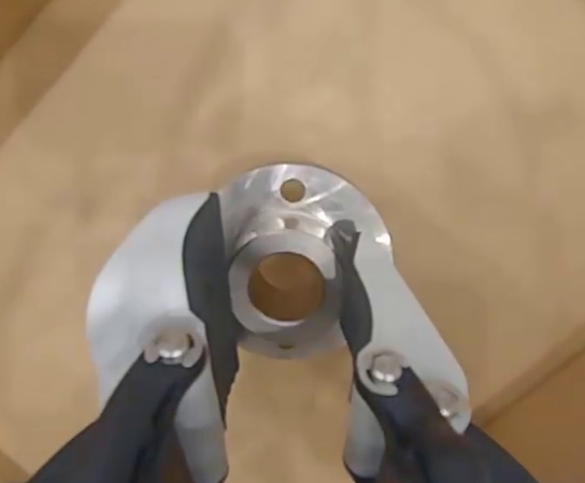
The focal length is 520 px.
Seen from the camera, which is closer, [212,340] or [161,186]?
[212,340]

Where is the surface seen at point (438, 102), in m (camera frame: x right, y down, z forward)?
(0.044, -0.042, 0.158)

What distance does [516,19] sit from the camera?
0.501ft

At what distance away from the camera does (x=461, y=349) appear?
17.8 cm

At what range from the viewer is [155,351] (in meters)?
0.09

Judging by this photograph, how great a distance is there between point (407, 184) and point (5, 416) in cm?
16.9

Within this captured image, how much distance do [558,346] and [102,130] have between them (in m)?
0.17

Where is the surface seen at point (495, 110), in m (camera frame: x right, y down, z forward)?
(0.061, -0.040, 0.159)

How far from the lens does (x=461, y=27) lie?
15.3 cm

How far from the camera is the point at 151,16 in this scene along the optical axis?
151mm

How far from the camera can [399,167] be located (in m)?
0.16

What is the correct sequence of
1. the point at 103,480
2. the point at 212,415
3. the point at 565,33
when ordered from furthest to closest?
1. the point at 565,33
2. the point at 212,415
3. the point at 103,480

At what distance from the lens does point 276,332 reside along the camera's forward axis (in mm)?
144

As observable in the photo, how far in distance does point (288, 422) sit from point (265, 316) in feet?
0.21

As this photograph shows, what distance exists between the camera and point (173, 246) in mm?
110

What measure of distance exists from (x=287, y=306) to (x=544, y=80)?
102 millimetres

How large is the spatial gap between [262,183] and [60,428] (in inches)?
4.93

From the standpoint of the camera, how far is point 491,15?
5.99 inches

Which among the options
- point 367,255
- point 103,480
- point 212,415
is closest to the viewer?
point 103,480

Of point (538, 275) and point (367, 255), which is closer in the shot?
point (367, 255)

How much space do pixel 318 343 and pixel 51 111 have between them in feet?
0.36

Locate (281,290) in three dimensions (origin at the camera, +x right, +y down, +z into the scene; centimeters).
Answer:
(-0.3, 1.4, 14.3)
